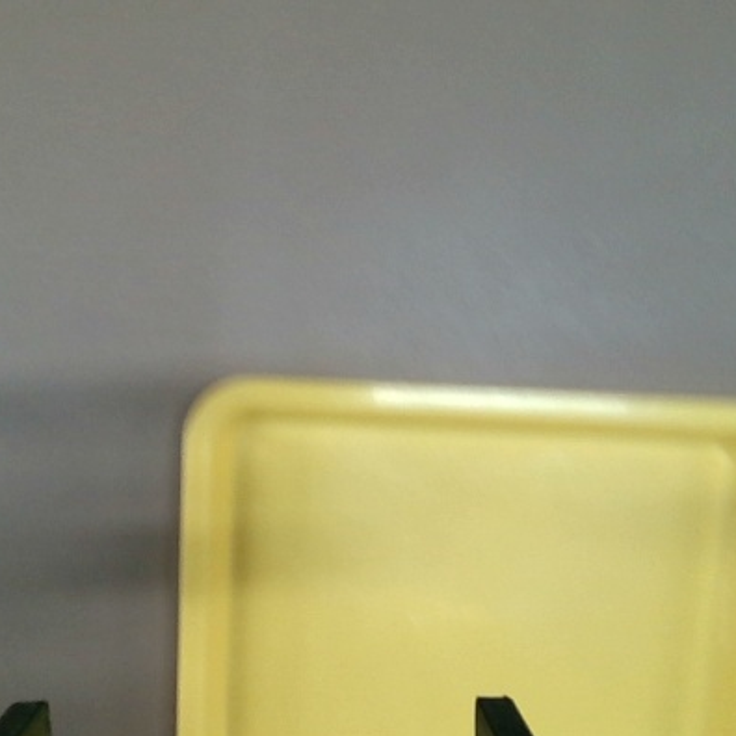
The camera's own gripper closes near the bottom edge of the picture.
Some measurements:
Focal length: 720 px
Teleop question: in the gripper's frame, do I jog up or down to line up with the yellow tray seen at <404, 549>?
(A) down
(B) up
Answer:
A
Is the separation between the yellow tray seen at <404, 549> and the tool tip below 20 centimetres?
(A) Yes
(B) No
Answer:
B
